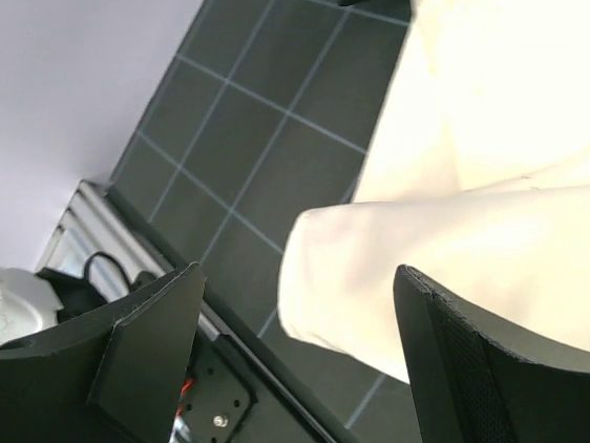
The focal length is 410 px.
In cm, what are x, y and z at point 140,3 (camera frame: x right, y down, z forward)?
(-18.7, -26.3, 50.2)

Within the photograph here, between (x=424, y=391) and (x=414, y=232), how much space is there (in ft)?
0.402

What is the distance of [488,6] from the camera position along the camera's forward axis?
0.285 metres

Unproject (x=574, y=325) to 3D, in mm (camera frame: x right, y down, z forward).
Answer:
(120, 45, 172)

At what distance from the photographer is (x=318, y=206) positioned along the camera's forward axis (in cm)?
34.8

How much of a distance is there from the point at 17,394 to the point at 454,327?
0.088 m

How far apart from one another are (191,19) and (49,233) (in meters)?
0.353

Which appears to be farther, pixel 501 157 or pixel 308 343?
pixel 308 343

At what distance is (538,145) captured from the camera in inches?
10.03

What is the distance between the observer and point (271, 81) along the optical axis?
41.3cm

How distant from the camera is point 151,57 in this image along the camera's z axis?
538 mm

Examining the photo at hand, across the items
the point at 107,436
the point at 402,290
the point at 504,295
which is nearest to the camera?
the point at 107,436

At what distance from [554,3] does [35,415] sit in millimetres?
335

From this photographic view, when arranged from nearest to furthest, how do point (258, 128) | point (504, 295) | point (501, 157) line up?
point (504, 295) < point (501, 157) < point (258, 128)

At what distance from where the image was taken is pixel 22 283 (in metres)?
0.268

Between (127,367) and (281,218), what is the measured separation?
10.83 inches

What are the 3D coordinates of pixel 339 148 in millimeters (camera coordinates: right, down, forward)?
(38, -62, 349)

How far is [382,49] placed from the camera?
1.134ft

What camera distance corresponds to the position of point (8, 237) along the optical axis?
55.0cm

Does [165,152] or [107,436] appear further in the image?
[165,152]

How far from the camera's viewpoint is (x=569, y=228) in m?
0.172

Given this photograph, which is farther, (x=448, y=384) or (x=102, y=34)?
(x=102, y=34)

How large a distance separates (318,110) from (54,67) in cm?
33.1
